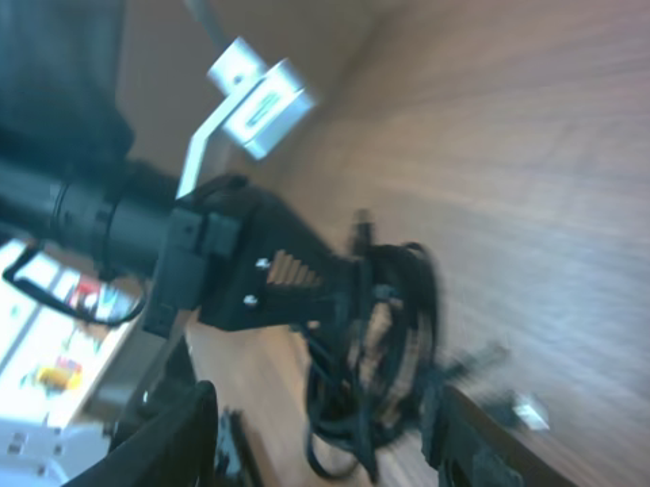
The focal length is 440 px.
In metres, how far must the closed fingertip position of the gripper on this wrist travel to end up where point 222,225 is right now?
0.107

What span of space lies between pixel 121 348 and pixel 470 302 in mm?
2006

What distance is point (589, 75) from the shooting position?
14.92 inches

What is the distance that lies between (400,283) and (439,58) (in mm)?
497

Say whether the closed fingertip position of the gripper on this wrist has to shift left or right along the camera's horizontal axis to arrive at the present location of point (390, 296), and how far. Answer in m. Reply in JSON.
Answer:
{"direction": "right", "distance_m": 0.033}

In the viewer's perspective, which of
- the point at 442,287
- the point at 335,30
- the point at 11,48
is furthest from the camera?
the point at 335,30

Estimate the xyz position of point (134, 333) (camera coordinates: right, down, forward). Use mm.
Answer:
(-874, 414, 2018)

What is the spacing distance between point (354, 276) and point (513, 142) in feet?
0.888

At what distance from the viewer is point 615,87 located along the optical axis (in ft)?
1.150

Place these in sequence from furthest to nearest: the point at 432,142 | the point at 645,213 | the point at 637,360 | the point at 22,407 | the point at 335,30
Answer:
the point at 22,407, the point at 335,30, the point at 432,142, the point at 645,213, the point at 637,360

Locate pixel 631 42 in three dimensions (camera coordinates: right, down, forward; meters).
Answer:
(0.256, -0.168, 0.360)

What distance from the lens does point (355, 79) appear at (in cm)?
83.9

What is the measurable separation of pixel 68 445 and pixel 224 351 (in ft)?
1.154

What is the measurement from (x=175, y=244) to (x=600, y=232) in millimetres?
281

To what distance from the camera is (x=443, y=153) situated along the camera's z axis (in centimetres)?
49.4

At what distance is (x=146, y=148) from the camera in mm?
815

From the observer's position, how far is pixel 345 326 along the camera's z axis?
9.15 inches

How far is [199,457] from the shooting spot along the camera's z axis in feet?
0.268

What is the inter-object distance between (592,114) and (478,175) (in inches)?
4.24

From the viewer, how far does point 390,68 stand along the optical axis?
729 millimetres

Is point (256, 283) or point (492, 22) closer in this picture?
point (256, 283)

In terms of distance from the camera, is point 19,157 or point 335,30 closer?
point 19,157

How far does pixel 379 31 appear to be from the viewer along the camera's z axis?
85.8cm

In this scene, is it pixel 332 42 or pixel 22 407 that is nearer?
pixel 332 42

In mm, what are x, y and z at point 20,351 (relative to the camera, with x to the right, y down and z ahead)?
(-1412, 501, 2031)

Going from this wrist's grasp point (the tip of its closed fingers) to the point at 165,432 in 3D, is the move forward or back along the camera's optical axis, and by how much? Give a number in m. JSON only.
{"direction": "back", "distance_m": 0.027}

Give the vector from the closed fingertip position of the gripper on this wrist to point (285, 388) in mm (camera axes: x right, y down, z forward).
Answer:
(-47, 137, 423)
